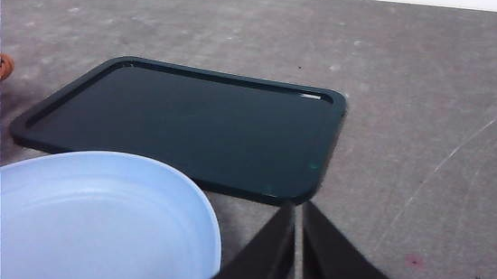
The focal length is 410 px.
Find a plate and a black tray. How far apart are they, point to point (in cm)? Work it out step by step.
Plate: at (111, 238), depth: about 26.2 cm
Black tray: at (249, 138), depth: about 34.5 cm
Offset in the image plane: about 9.8 cm
Depth offset = 34.5 - 26.2 = 8.3 cm
Total distance = sqrt(offset in the image plane^2 + depth offset^2) = sqrt(9.8^2 + 8.3^2) = 12.8 cm
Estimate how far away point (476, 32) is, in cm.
58.7
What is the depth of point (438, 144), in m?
0.356
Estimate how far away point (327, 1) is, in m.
0.691
